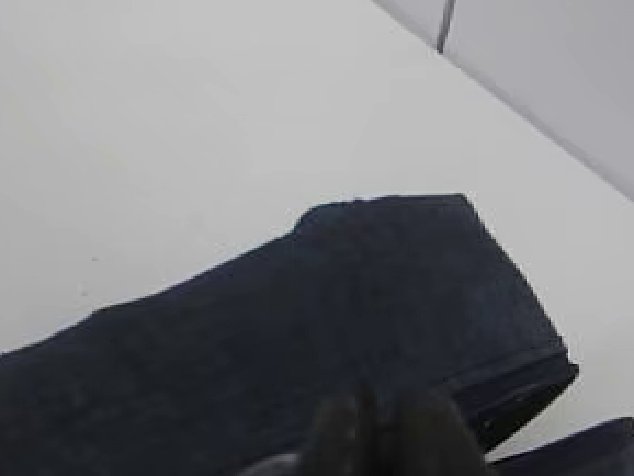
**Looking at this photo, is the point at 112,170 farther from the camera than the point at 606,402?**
Yes

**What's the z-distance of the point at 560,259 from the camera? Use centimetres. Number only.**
48.4

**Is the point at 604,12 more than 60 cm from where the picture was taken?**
No

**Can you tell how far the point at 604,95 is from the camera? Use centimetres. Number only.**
50.7

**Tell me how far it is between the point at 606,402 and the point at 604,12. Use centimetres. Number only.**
18.0

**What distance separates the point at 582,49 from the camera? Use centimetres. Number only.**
50.6

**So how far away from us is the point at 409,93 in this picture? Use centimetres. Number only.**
55.5

